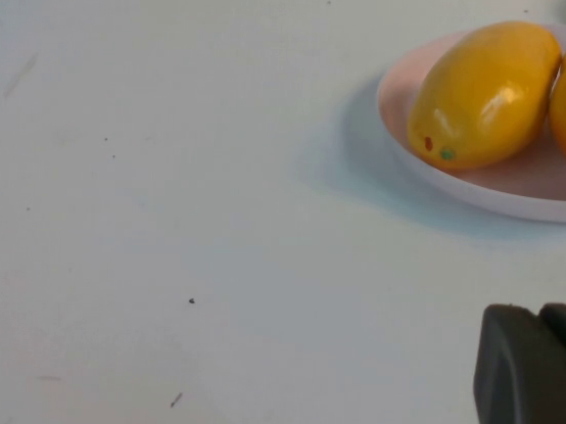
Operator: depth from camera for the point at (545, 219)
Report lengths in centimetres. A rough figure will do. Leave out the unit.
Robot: 29
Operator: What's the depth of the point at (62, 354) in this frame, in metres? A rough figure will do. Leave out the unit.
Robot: 0.28
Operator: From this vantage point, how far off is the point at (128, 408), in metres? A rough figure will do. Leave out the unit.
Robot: 0.25
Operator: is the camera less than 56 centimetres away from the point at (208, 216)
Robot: Yes
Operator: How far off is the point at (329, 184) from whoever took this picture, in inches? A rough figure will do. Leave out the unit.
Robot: 14
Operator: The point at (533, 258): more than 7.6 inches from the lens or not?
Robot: Yes
